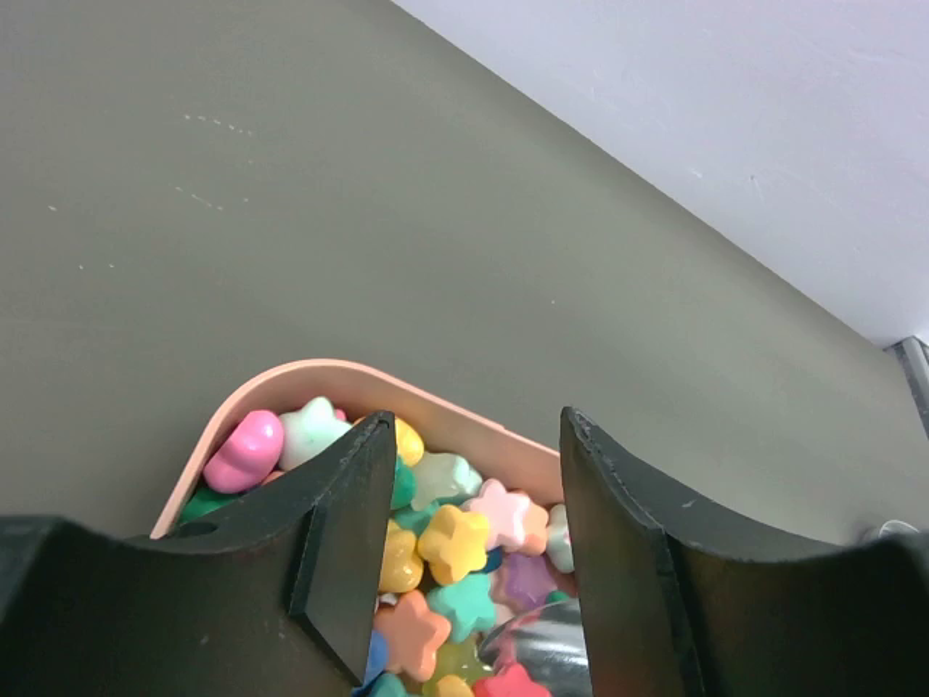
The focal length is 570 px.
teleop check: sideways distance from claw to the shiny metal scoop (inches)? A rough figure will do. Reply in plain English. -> I'd say 1in to the right.
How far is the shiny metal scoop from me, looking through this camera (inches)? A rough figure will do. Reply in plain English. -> About 7in from the camera.
